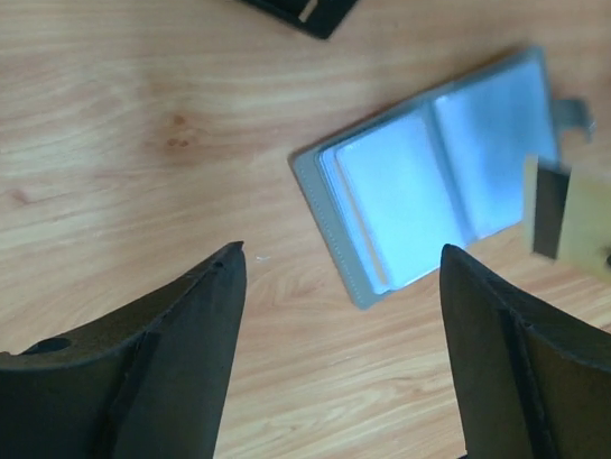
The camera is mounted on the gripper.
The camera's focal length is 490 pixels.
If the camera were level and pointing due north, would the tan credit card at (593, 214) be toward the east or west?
east

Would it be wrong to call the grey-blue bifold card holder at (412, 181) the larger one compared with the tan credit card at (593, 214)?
no

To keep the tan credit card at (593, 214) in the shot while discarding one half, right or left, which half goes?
left

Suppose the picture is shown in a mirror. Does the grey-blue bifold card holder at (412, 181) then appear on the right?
no

